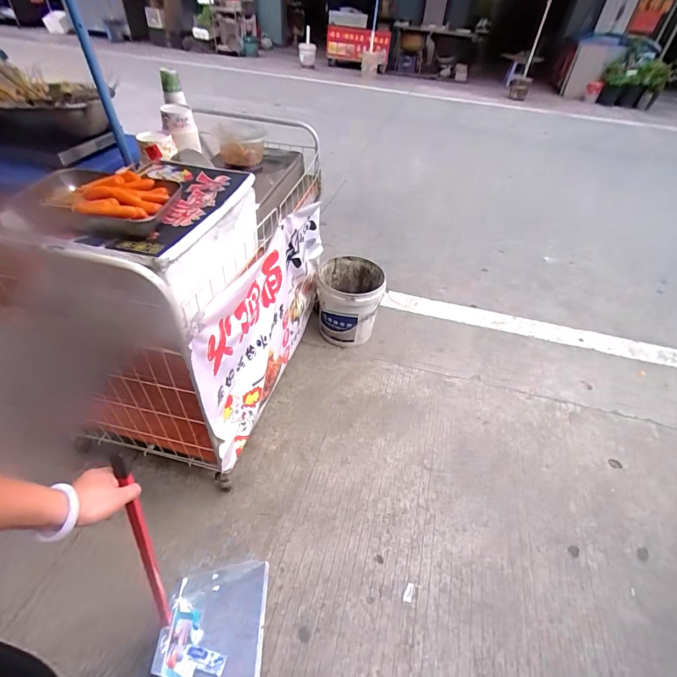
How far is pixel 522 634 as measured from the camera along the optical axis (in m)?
1.022

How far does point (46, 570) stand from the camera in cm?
101.2

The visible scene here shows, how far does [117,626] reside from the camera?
972mm

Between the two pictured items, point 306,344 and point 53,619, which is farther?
point 306,344

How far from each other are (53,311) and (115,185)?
308 mm

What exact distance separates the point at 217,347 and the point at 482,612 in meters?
1.020

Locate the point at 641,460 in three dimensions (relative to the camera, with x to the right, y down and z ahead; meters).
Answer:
(1.167, 0.469, 1.461)

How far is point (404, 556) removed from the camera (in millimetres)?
1143

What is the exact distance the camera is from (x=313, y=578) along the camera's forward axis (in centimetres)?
107.7

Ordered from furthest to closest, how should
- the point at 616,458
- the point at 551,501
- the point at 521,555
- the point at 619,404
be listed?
1. the point at 619,404
2. the point at 616,458
3. the point at 551,501
4. the point at 521,555

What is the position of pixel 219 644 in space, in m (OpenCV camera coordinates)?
(-0.265, 0.682, 0.845)

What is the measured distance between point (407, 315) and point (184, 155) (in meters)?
1.319

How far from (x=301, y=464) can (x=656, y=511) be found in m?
1.235

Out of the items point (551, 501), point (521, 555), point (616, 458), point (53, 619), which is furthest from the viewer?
point (616, 458)

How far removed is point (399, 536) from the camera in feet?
3.881

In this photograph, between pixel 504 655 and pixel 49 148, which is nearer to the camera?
pixel 504 655

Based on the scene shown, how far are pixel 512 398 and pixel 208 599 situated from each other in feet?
4.381

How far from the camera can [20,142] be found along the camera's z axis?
1.320 m

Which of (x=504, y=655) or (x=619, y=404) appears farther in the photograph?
(x=619, y=404)

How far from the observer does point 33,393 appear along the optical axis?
1.583 meters

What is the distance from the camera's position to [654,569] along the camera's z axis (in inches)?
45.82

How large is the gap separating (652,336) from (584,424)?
97.5cm

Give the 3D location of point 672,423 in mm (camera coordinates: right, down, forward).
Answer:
(1413, 361, 1601)
